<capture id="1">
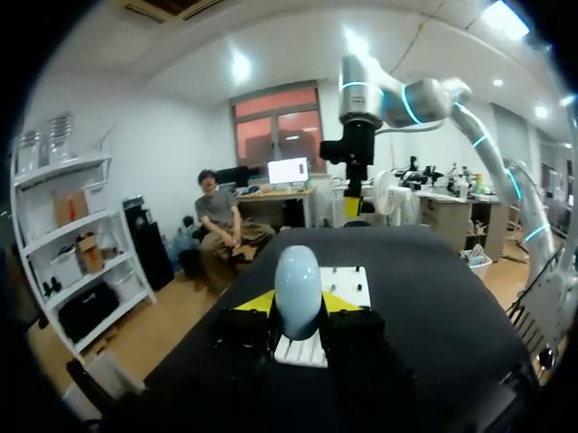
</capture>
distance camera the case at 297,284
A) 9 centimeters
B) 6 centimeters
A)

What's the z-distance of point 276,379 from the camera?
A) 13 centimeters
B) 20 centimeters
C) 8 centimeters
B)

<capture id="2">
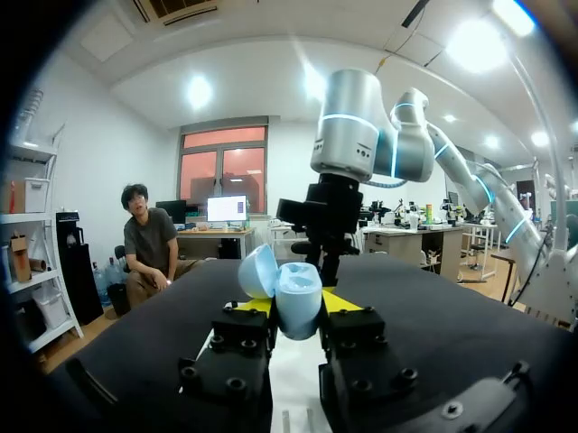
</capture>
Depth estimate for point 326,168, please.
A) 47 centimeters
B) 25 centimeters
B)

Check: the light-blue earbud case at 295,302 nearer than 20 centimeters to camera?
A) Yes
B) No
A)

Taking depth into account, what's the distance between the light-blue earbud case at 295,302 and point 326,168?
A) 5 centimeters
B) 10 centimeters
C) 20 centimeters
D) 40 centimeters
C)

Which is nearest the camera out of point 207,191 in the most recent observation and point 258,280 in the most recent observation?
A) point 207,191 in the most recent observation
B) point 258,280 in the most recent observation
B)

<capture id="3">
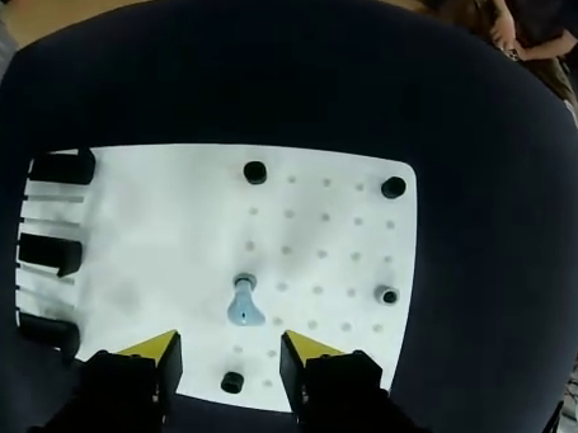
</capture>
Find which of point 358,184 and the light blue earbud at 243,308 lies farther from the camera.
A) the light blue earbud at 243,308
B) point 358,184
B)

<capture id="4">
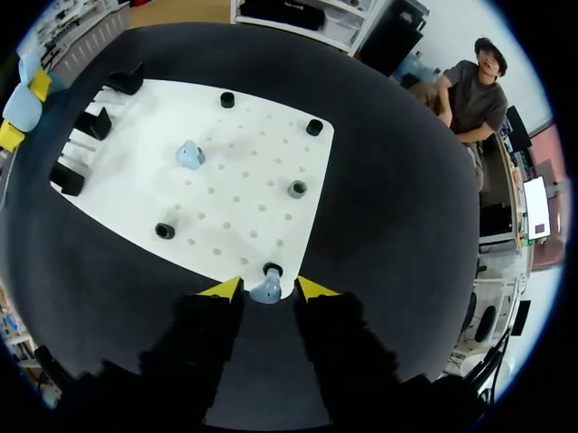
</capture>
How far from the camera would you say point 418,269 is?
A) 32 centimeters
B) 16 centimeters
B)

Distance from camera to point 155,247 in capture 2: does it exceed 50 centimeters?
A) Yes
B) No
A)

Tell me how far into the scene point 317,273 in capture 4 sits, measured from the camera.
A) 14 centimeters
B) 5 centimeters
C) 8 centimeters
A)

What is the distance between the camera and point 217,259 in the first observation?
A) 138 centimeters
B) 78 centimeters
A)

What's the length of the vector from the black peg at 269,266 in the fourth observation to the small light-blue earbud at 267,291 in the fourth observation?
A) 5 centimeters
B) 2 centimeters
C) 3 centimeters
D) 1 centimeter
C)

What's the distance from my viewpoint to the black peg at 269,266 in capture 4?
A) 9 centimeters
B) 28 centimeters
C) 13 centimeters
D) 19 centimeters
C)

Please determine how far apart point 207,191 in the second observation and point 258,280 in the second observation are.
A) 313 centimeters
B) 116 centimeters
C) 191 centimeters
A)

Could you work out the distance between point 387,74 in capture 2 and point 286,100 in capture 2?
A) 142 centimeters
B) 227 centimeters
A)

